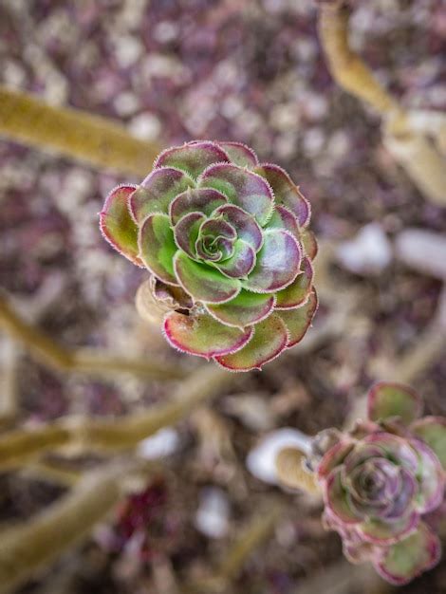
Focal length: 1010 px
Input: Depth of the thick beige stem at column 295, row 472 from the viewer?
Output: 47.1 cm
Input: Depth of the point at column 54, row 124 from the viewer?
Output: 52.1 cm
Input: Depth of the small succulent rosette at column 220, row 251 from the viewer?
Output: 36.3 cm
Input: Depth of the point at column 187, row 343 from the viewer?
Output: 36.5 cm
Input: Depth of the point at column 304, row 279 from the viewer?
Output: 37.2 cm
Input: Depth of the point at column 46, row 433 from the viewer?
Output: 58.1 cm
